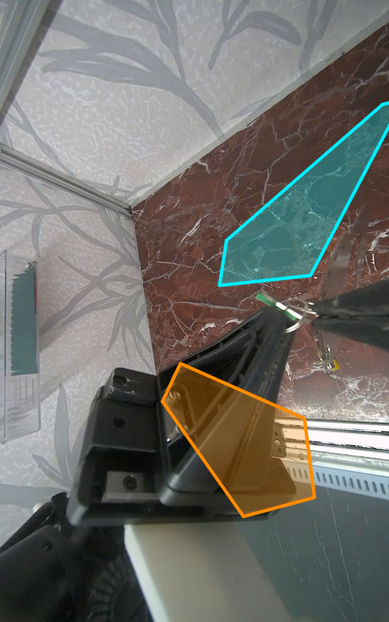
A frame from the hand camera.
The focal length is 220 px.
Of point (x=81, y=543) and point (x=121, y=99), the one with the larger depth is point (x=121, y=99).
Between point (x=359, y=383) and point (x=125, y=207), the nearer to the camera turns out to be point (x=359, y=383).
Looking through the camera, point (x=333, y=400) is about 437mm away.
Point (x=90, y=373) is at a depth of 627mm.
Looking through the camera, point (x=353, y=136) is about 420mm away.
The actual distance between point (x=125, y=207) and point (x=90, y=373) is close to 600mm.
